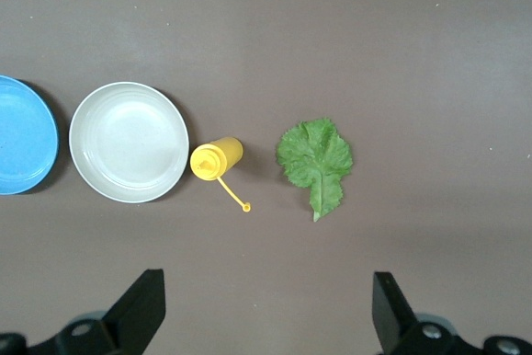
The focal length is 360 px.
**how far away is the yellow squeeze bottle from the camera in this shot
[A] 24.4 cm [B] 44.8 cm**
B

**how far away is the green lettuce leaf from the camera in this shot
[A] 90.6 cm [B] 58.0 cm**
B

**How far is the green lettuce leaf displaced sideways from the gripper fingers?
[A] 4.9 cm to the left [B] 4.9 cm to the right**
B

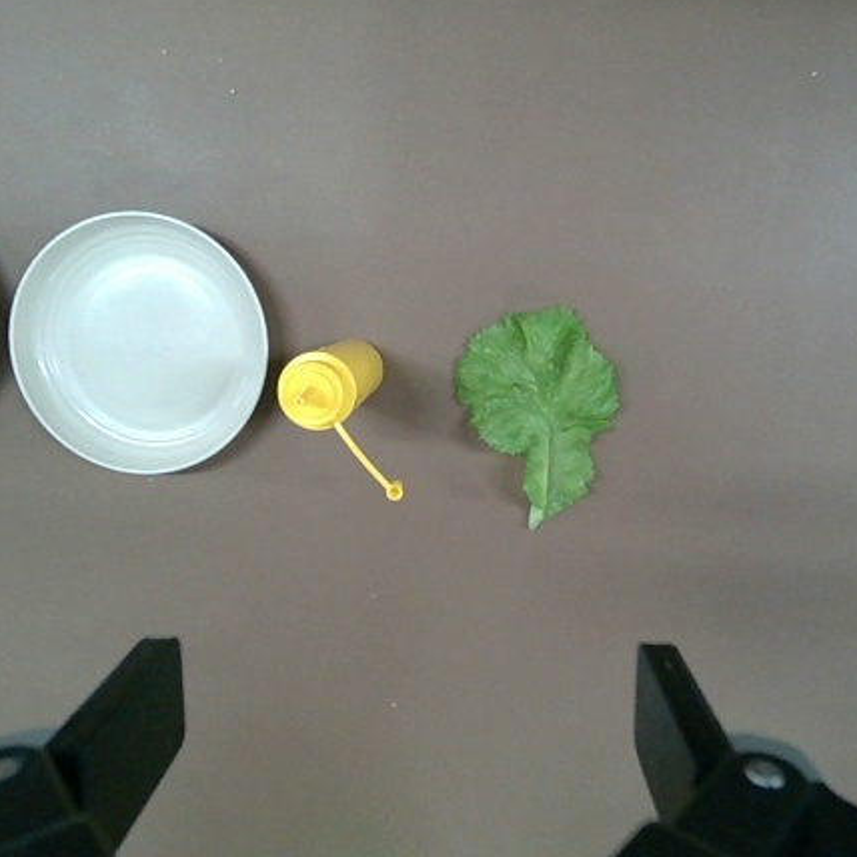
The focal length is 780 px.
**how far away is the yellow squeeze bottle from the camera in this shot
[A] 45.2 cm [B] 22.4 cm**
A

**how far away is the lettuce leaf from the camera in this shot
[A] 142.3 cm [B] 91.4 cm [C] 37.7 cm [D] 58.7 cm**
D

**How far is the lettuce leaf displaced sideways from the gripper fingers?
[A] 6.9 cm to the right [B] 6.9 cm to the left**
A

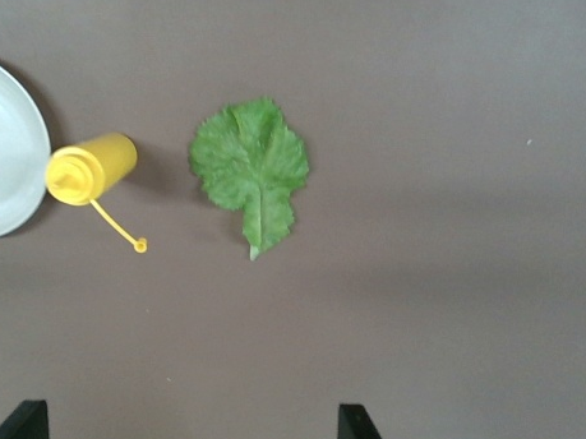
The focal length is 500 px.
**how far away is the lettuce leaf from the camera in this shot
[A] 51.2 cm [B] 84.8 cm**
A

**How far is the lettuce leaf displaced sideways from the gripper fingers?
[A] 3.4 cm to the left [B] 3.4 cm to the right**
B

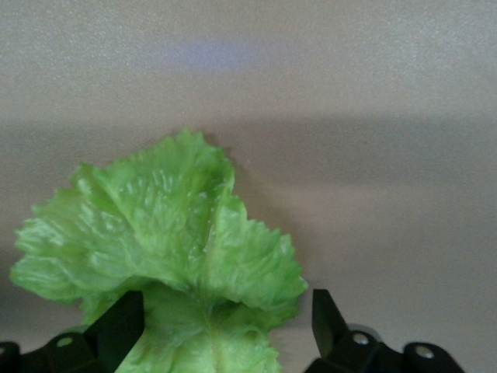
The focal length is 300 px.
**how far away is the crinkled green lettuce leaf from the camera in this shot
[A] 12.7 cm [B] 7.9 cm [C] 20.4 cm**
A

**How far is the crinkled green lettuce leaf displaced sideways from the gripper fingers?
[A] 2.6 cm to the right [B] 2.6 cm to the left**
B

